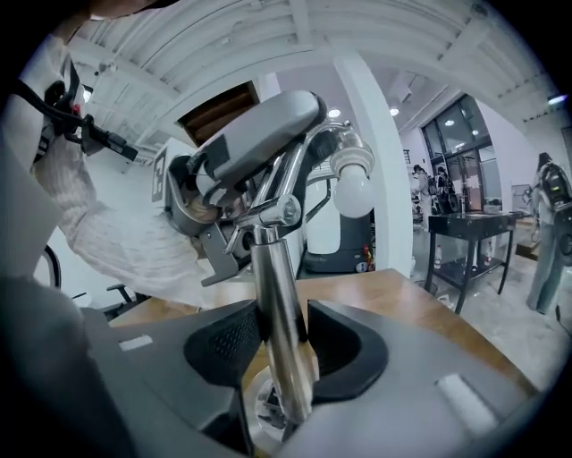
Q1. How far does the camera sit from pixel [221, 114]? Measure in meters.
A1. Somewhere near 1.4 metres.

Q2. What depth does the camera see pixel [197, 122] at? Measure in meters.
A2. I'd estimate 1.4 metres.

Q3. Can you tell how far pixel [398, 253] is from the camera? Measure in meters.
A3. The camera is 0.8 metres from pixel [398, 253].

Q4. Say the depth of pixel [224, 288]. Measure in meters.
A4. Approximately 0.5 metres.

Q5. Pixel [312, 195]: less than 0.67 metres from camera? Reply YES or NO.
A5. NO

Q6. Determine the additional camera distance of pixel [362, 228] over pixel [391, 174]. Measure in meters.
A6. Estimated 0.5 metres.

